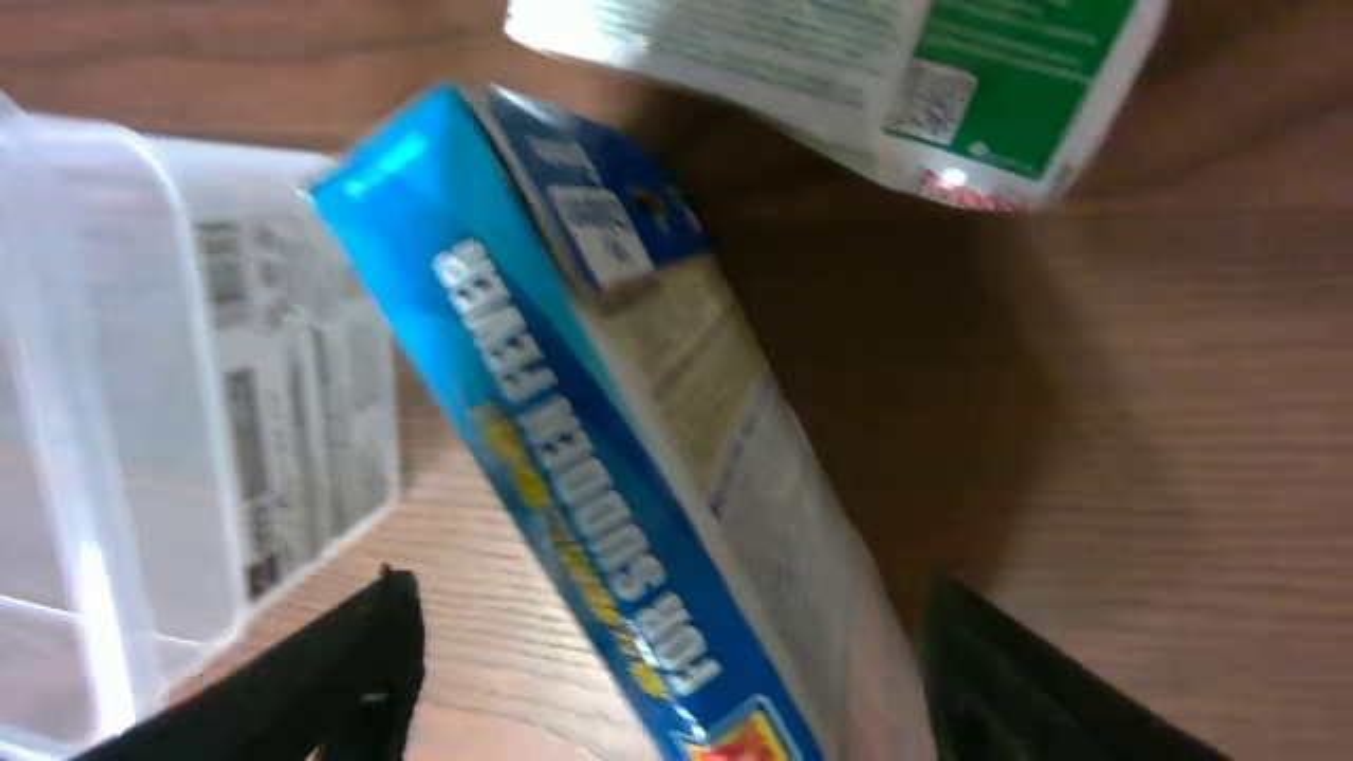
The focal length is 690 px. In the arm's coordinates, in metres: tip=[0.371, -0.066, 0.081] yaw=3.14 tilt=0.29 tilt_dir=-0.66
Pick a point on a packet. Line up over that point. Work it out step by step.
Packet: at (888, 66)
Going straight down, the gripper lands at: (668, 629)
Offset right in the picture: about 0.028 m
Offset up in the picture: about 0.088 m
Picture right, in the arm's axes = (cos(yaw), sin(yaw)) = (cos(3.14), sin(3.14)) = (-1.000, 0.002)
Picture up, in the arm's axes = (-sin(yaw), cos(yaw)) = (-0.002, -1.000)
Move = offset right * picture right + offset up * picture up = 0.028 * (-1.000, 0.002) + 0.088 * (-0.002, -1.000) = (-0.028, -0.088) m
Target = tip + move = (0.371, -0.066) + (-0.028, -0.088) = (0.343, -0.154) m
Distance to move = sqrt((-0.028)^2 + (-0.088)^2) = 0.092 m
Lined up already (within 0.02 m)? 0.092 >= 0.02, so no
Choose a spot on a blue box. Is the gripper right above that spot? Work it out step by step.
Blue box: at (637, 453)
Going straight down, the gripper lands at: (668, 629)
Offset right in the picture: about -0.003 m
Offset up in the picture: about 0.027 m
Picture right, in the arm's axes = (cos(yaw), sin(yaw)) = (cos(3.14), sin(3.14)) = (-1.000, 0.002)
Picture up, in the arm's axes = (-sin(yaw), cos(yaw)) = (-0.002, -1.000)
Move = offset right * picture right + offset up * picture up = -0.003 * (-1.000, 0.002) + 0.027 * (-0.002, -1.000) = (0.003, -0.027) m
Target = tip + move = (0.371, -0.066) + (0.003, -0.027) = (0.374, -0.093) m
Distance to move = sqrt(0.003^2 + (-0.027)^2) = 0.027 m
Lined up (within 0.02 m)? 0.027 >= 0.02, so no
